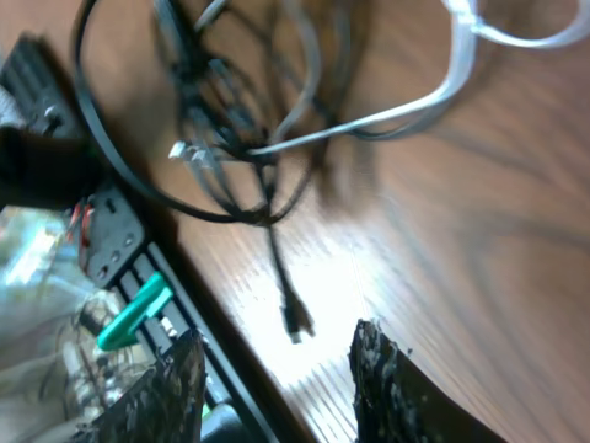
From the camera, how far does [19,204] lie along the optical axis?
0.280 metres

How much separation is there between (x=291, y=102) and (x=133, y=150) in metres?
0.156

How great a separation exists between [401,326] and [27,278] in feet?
4.660

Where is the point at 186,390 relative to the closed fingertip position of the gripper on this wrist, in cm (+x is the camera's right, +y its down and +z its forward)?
(-1.6, 0.1, -1.3)

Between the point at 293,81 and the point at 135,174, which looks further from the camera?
the point at 135,174

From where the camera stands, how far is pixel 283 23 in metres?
0.283

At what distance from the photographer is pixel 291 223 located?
269mm

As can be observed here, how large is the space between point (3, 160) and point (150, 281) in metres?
0.127

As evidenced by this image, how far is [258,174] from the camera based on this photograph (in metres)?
0.281

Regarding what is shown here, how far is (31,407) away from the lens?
6.131ft

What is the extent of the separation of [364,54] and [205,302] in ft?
0.658

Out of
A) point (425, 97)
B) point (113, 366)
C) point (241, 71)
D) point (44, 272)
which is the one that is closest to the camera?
point (425, 97)

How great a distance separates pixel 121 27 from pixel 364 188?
0.935ft

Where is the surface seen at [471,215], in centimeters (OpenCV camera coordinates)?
(9.5, -0.3, 22.2)

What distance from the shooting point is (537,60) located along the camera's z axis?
0.214m

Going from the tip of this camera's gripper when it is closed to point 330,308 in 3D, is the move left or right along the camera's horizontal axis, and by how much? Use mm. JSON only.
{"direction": "right", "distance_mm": 28}

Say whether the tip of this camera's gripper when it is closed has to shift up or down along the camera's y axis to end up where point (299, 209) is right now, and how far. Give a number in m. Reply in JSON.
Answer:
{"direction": "up", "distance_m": 0.042}

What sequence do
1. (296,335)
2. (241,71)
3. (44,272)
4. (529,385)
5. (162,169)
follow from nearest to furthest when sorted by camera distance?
(529,385), (296,335), (241,71), (162,169), (44,272)

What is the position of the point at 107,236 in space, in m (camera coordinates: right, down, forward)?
(-0.147, 0.012, 0.303)

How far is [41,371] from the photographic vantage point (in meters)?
1.714

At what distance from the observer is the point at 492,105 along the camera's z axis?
221 millimetres

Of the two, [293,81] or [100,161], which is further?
[100,161]

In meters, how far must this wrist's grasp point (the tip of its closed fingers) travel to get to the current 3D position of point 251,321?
0.186

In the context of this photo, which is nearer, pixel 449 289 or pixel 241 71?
pixel 449 289

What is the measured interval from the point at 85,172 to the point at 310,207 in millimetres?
188

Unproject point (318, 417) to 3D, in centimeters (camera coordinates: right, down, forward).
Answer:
(1.5, 12.2, 25.0)

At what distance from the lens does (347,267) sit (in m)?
0.250
